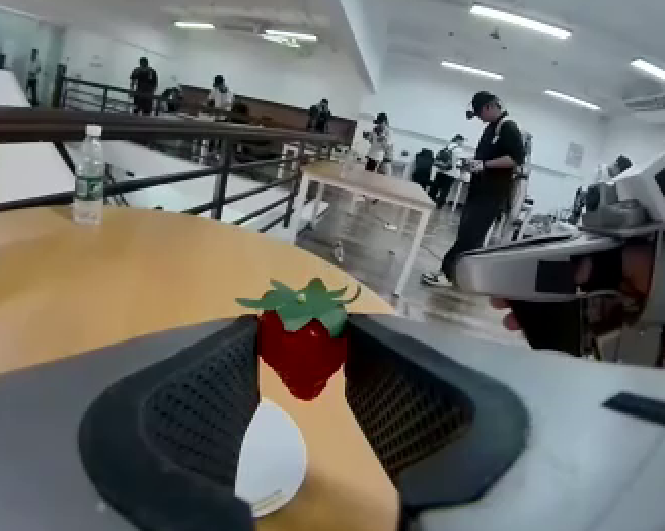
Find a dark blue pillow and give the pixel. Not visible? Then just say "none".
none

